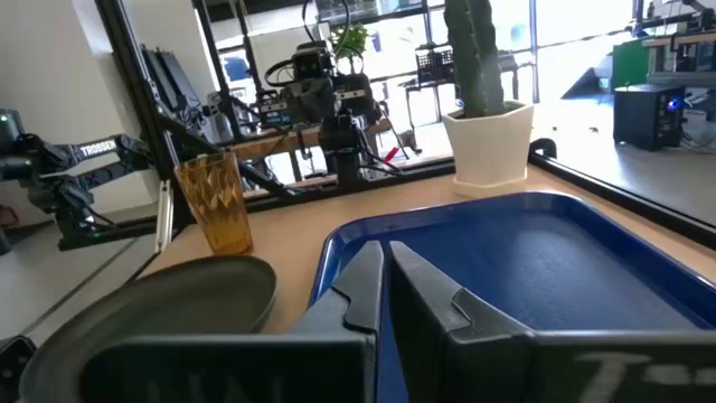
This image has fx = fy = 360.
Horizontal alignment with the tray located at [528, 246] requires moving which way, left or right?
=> right
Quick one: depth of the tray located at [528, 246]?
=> 43.1 centimeters
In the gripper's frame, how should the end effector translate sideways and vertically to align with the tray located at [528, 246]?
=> right: 19.2 centimeters, down: 14.6 centimeters
